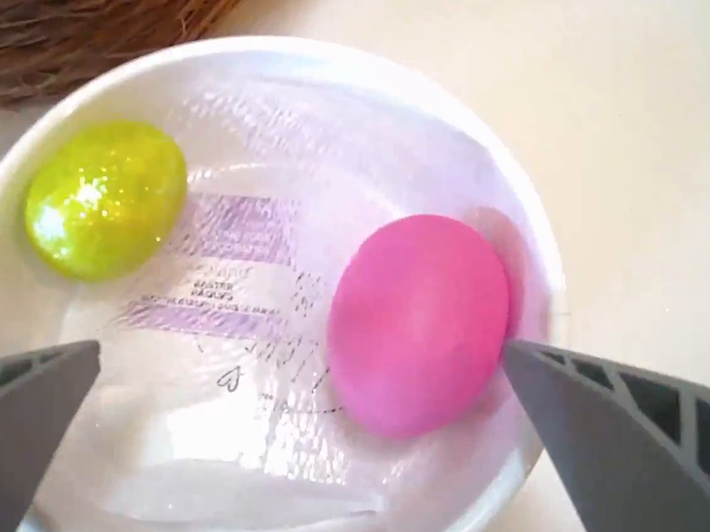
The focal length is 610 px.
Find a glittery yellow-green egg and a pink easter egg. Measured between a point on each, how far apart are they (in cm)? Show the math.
Glittery yellow-green egg: at (107, 201), depth ≈ 14.1 cm
Pink easter egg: at (419, 322), depth ≈ 12.9 cm
Offset in the image plane ≈ 7.5 cm
Depth offset = 14.1 - 12.9 = 1.2 cm
Distance = sqrt(offset in the image plane^2 + depth offset^2) = sqrt(7.5^2 + 1.2^2) = 7.6 cm
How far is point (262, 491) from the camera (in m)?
0.143
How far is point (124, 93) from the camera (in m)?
0.161
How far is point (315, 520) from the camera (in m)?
0.135
